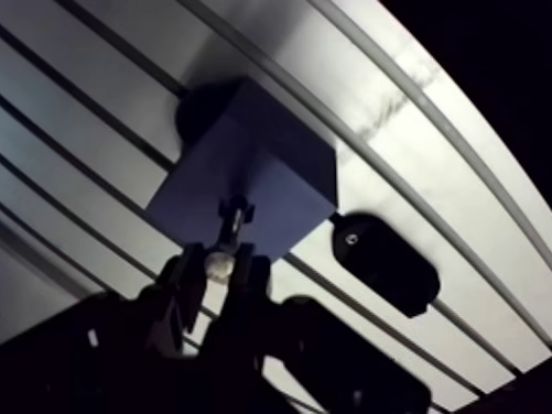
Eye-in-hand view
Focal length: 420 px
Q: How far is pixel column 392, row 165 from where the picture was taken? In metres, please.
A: 0.271 metres
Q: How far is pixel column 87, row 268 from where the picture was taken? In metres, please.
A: 0.353 metres
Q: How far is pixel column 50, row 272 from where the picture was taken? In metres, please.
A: 0.357 metres
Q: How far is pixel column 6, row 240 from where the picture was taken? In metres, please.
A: 0.341 metres
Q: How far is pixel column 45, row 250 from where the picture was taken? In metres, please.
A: 0.352 metres
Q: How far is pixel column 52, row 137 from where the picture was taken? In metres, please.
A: 0.285 metres
